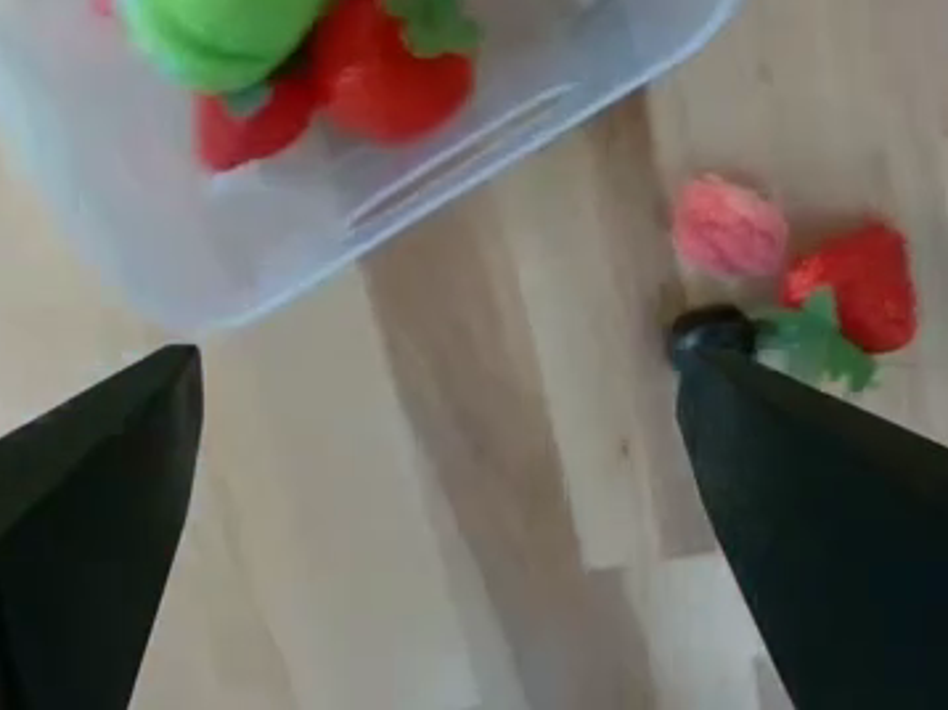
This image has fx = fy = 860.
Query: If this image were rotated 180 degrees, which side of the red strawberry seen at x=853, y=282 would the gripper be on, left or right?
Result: right
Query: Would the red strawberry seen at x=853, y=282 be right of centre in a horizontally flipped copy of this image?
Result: no
